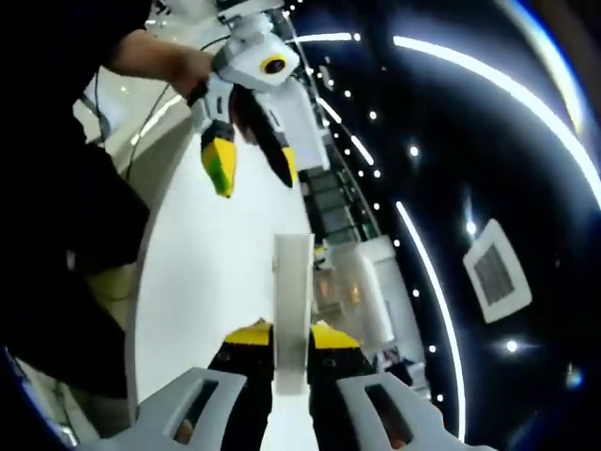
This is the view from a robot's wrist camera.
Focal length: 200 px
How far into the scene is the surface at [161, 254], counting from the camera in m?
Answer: It's about 0.174 m away.
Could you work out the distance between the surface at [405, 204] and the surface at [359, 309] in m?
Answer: Looks like 4.217 m.
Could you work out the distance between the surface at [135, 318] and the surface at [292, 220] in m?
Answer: Roughly 0.880 m in a straight line.
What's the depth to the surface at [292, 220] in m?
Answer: I'd estimate 0.977 m.
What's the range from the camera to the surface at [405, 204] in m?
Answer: The surface at [405, 204] sits about 3.889 m away.
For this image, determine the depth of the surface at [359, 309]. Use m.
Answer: Somewhere near 0.427 m.
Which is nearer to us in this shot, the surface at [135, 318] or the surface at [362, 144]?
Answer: It's the surface at [135, 318].
